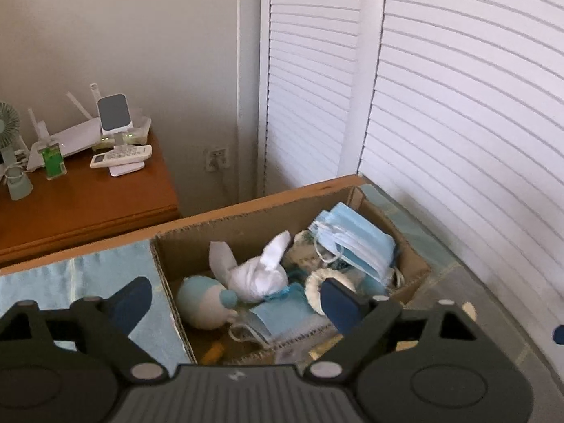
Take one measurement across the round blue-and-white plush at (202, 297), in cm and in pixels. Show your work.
Physical size ≈ 4.8 cm
Edges: (195, 275), (212, 329)
Size in pixels = √((212 - 195)² + (329 - 275)²) = 57 px
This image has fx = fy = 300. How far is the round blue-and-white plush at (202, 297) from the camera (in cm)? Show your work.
Depth = focal length · physical size / size in pixels = 300 · 4.8 / 57 = 25.3 cm
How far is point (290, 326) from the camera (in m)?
0.219
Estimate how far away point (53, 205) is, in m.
0.512
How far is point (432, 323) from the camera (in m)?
0.071
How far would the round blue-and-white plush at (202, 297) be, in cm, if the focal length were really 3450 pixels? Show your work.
Depth = focal length · physical size / size in pixels = 3450 · 4.8 / 57 = 290.5 cm
